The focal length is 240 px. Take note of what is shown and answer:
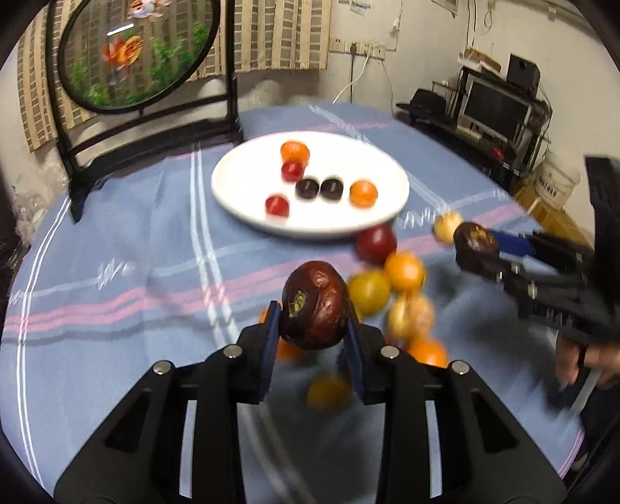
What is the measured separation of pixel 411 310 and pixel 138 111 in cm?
47.5

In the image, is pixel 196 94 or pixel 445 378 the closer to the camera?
pixel 445 378

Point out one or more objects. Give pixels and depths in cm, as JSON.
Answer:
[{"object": "white plate", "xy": [248, 171], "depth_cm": 32.1}]

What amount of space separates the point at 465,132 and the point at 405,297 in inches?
45.15

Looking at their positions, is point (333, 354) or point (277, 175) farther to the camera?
point (277, 175)

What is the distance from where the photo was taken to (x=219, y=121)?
375mm

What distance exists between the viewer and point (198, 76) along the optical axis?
69.1 centimetres

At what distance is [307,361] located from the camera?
16.2cm

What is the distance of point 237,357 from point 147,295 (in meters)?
0.154

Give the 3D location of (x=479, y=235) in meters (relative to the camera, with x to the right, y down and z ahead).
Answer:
(0.130, -0.008, 0.148)

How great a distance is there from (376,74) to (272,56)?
617 millimetres

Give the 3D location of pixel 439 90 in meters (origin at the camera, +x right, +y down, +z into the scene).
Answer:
(0.791, -0.949, 1.061)

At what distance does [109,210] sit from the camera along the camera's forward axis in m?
0.266

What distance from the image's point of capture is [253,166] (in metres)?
0.328

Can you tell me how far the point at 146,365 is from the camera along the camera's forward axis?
0.140 m

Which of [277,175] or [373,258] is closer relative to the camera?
[373,258]

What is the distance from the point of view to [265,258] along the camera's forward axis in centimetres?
22.7

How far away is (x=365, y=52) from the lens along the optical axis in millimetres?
888
